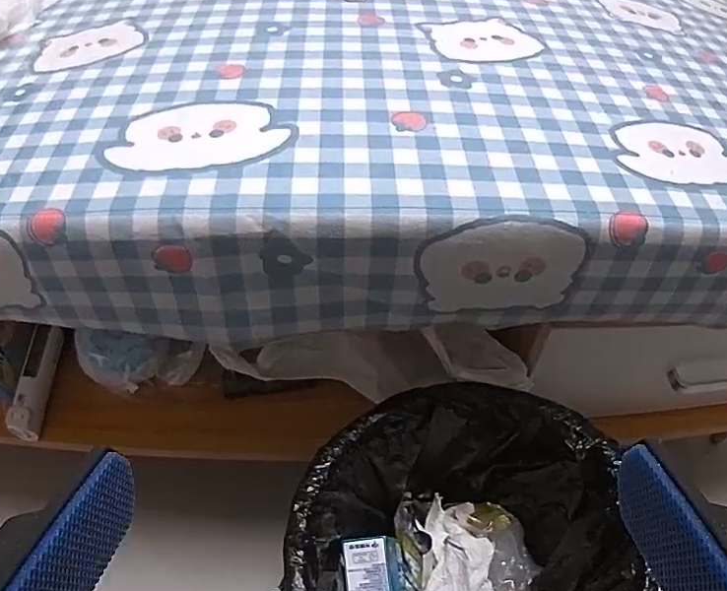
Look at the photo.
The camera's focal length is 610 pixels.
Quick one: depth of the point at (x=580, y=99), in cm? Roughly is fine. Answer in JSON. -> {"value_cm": 42}
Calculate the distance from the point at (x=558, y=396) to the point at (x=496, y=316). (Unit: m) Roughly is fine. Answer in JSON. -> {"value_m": 0.20}
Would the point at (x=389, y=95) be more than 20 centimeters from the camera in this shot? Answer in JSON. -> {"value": true}
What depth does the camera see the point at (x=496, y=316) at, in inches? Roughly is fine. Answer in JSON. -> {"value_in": 15}
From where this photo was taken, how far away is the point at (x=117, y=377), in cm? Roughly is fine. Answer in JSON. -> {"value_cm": 54}
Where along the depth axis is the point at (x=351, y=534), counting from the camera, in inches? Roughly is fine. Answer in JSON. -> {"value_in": 20}
